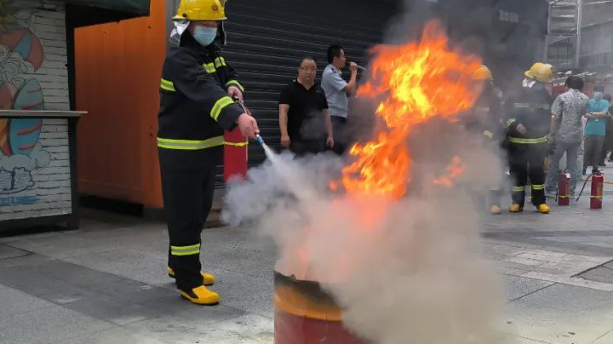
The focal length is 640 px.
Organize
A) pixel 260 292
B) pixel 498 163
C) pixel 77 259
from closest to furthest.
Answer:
pixel 260 292
pixel 77 259
pixel 498 163

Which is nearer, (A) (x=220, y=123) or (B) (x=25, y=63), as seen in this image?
(A) (x=220, y=123)

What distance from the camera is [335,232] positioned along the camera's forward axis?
3091mm

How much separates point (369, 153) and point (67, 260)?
11.9 feet

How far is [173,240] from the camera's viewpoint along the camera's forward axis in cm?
458

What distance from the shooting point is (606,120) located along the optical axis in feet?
42.6

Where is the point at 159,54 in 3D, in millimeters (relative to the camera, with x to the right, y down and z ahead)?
(-1696, -1350, 7534)

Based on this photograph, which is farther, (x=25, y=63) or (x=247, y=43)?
(x=247, y=43)

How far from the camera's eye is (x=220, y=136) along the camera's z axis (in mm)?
4644

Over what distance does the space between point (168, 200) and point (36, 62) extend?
11.0 feet

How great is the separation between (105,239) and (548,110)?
19.5 ft

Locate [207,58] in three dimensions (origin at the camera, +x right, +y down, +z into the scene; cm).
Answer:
(-68, -78, 448)

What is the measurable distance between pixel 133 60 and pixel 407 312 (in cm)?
588

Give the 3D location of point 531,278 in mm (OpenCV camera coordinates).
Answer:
(1836, 864, 5184)

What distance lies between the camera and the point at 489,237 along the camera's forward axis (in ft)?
23.3

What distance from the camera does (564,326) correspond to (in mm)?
3953

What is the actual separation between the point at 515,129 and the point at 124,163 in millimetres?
5152

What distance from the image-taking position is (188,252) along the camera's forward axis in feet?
14.8

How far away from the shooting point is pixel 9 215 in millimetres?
6774

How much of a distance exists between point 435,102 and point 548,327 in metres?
1.64

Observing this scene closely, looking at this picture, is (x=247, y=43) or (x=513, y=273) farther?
(x=247, y=43)

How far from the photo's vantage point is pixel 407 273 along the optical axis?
3.06m

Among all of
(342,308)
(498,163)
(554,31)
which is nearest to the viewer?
(342,308)
